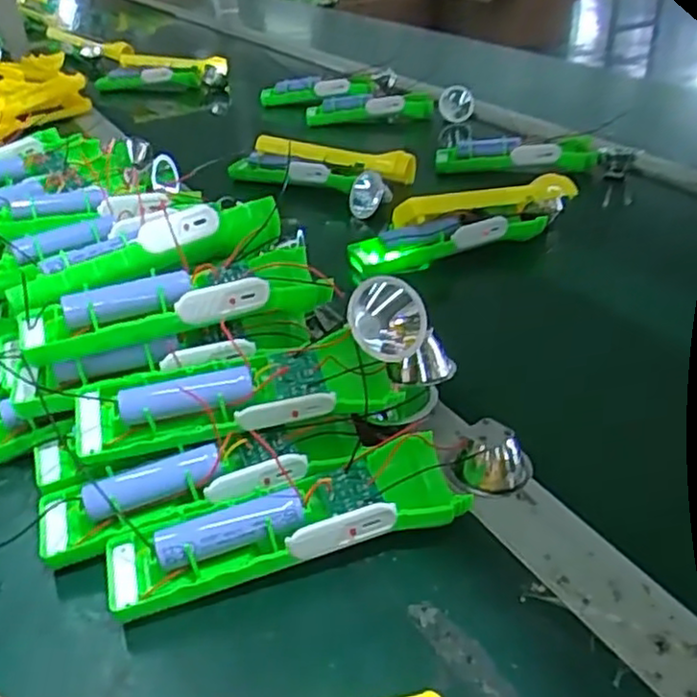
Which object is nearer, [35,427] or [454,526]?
[454,526]

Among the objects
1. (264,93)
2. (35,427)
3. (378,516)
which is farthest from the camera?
(264,93)

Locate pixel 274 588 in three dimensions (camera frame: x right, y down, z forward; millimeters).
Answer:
(-34, 110, 327)

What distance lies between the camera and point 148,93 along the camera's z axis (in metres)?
1.237

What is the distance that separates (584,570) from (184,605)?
7.05 inches

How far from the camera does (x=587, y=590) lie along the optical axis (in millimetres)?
313

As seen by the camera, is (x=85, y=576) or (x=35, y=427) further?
(x=35, y=427)

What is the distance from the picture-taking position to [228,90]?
3.888ft

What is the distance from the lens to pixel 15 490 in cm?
39.8

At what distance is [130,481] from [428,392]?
16.3 cm

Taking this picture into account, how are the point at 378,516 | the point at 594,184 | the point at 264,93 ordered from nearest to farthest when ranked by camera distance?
the point at 378,516
the point at 594,184
the point at 264,93

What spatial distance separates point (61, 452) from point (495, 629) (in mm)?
249

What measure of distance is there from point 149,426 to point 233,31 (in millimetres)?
1553

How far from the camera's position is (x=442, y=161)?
0.782 meters

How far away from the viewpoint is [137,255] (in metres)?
0.426

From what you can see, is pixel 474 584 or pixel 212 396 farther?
pixel 212 396

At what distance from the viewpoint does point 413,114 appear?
3.193ft

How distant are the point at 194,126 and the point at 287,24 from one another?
1570 millimetres

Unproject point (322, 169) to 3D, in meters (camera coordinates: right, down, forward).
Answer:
(-0.027, -0.184, 0.736)

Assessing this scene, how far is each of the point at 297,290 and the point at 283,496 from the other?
0.403 ft

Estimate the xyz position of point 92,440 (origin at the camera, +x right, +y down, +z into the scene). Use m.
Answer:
(-0.129, 0.046, 0.360)

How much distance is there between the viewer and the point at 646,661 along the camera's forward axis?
0.285 m

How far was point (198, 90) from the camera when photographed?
1.212 metres
